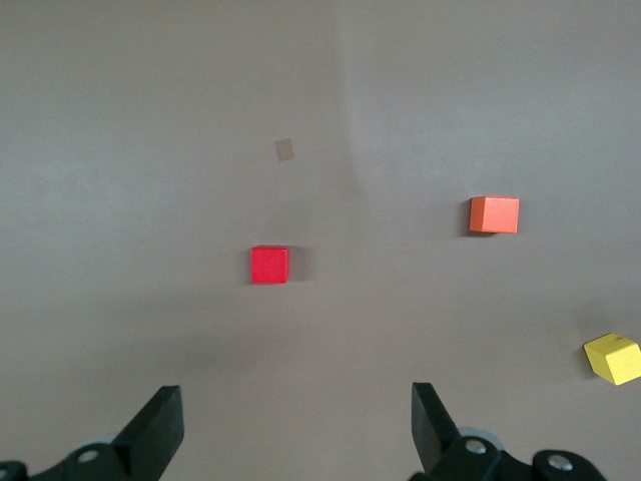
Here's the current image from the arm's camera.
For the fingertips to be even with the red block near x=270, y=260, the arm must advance 37.3 cm.
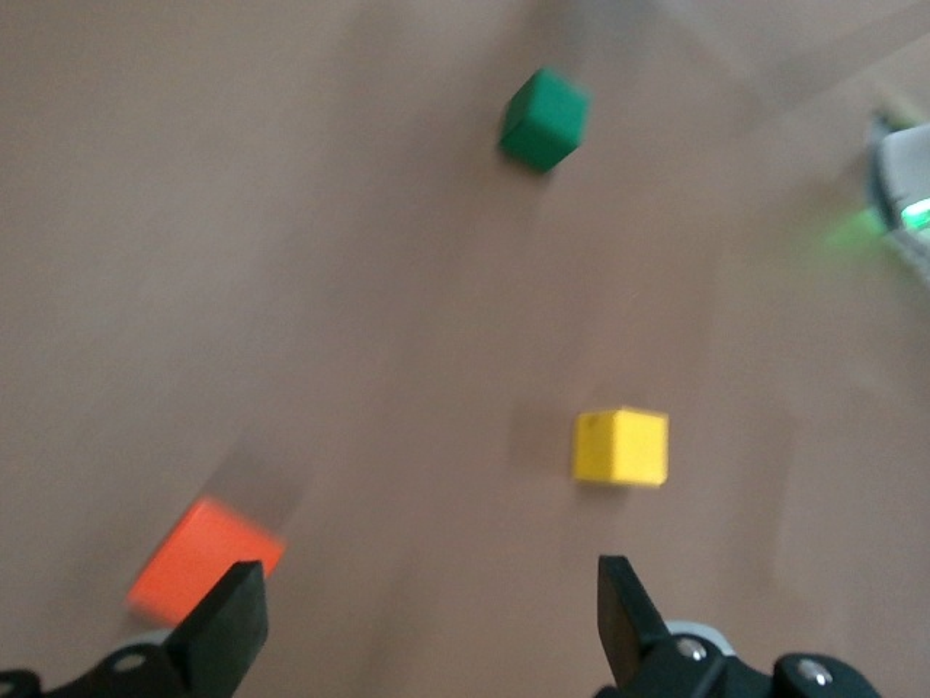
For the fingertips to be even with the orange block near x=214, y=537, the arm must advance 11.0 cm.
